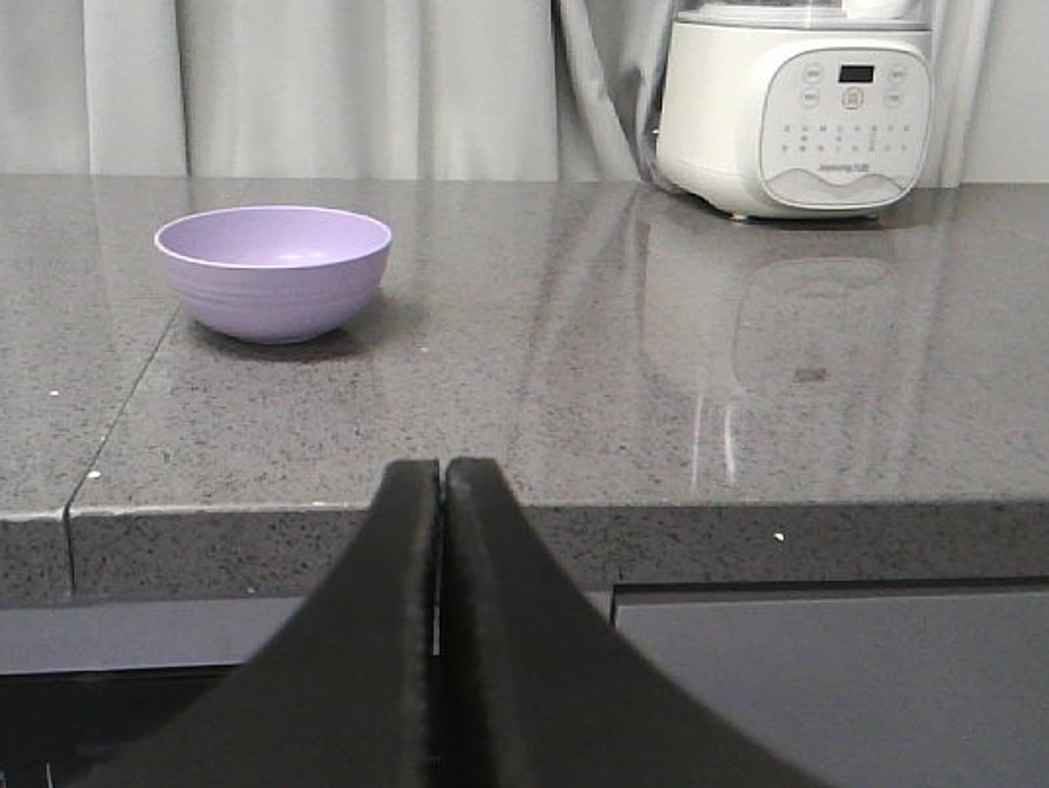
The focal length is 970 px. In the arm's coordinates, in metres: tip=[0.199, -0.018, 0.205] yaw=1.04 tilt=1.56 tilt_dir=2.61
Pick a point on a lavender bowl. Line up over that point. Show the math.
Lavender bowl: at (270, 274)
Spot straight below the gripper: below the image
Error right in the image ~ -0.076 m
Error up in the image ~ 0.370 m
Image right, in the arm's axes = (cos(yaw), sin(yaw)) = (cos(1.04), sin(1.04)) = (0.506, 0.862)
Image up, in the arm's axes = (-sin(yaw), cos(yaw)) = (-0.862, 0.506)
Move = error right * image right + error up * image up = -0.076 * (0.506, 0.862) + 0.370 * (-0.862, 0.506) = (-0.357, 0.122) m
Goal = tip + move = (0.199, -0.018) + (-0.357, 0.122) = (-0.158, 0.104) m
Distance to move = sqrt((-0.357)**2 + 0.122**2) = 0.377 m
Lined up already (within 0.02 m)? 0.377 >= 0.02, so no
